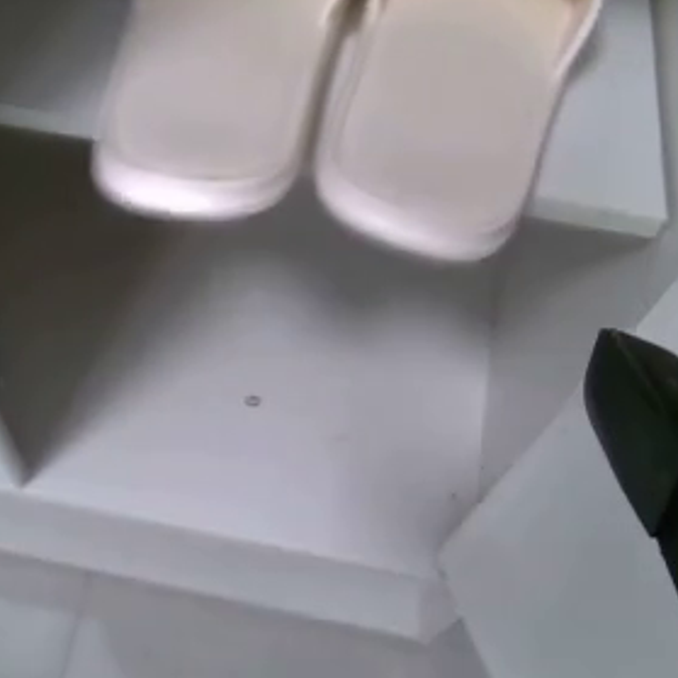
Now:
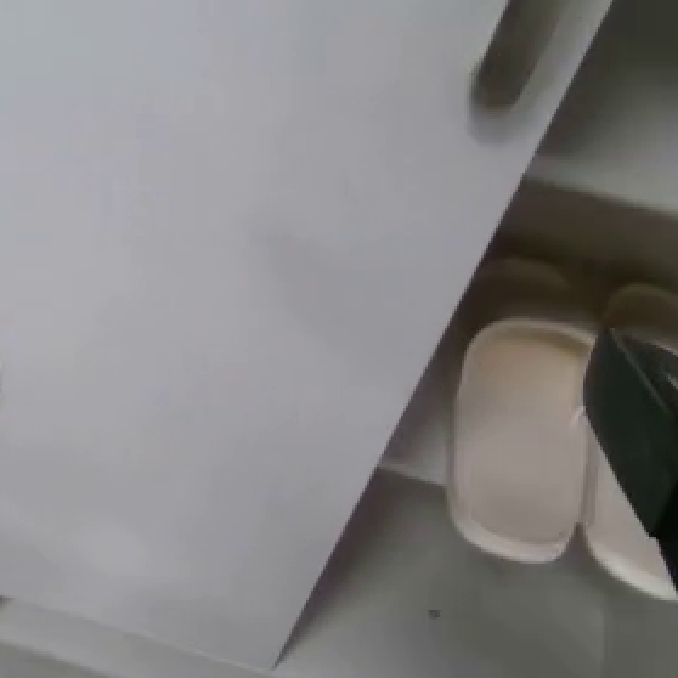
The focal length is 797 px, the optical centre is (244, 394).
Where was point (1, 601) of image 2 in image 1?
out of view
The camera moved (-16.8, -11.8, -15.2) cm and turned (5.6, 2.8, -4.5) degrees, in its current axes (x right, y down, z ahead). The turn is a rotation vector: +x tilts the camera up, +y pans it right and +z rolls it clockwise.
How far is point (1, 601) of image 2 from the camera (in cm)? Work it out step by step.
Match in image 1: out of view, so can't triangulate
Estimated depth ~ 70.5 cm
